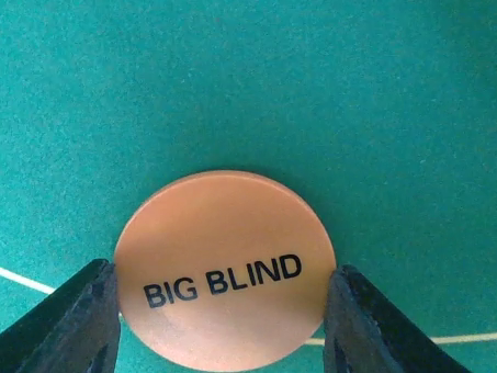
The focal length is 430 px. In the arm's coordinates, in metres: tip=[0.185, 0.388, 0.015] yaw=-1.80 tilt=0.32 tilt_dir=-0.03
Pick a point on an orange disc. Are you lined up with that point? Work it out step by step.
Orange disc: at (225, 261)
Where the gripper would land: (225, 280)
Gap right in the picture ≈ 0.001 m
Gap up in the picture ≈ 0.005 m
Picture right, in the arm's axes = (cos(yaw), sin(yaw)) = (cos(-1.80), sin(-1.80)) = (-0.227, -0.974)
Picture up, in the arm's axes = (-sin(yaw), cos(yaw)) = (0.974, -0.227)
Move = gap right × picture right + gap up × picture up = 0.001 × (-0.227, -0.974) + 0.005 × (0.974, -0.227) = (0.005, -0.002) m
New position = tip + move = (0.185, 0.388) + (0.005, -0.002) = (0.190, 0.386) m
Distance to move = √(0.005² + (-0.002)²) = 0.005 m
Lined up (within 0.02 m)? 0.005 < 0.02, so yes
